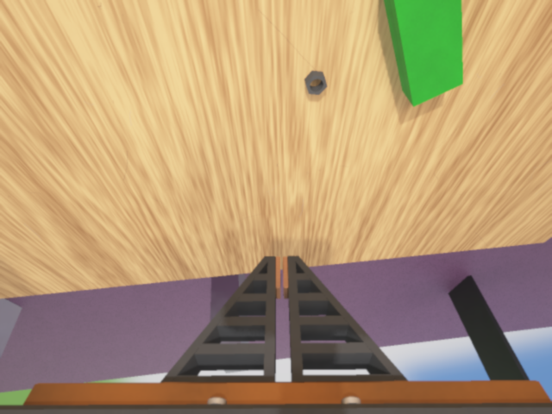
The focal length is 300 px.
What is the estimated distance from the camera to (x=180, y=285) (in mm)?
1959

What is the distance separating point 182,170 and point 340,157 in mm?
134

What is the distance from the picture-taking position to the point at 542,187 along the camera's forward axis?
321 mm

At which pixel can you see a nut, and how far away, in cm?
(317, 88), 19.8 cm

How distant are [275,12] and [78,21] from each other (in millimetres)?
105

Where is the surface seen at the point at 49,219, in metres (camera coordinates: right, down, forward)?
(-0.212, 0.012, 0.277)

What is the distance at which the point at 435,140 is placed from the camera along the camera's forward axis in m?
0.250

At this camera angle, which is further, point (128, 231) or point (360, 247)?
point (360, 247)

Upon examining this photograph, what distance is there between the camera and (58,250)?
1.043 feet

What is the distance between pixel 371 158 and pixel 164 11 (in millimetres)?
186

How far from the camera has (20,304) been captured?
192.0 cm

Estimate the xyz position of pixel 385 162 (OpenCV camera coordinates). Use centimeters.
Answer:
(9.8, -4.0, 26.5)

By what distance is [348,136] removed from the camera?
238 millimetres

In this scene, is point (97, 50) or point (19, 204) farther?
point (19, 204)

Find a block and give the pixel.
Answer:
[427,46]

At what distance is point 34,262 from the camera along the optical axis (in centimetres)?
33.1

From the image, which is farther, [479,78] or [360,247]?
[360,247]

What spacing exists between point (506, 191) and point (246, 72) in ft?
1.008

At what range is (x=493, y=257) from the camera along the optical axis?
6.993 feet
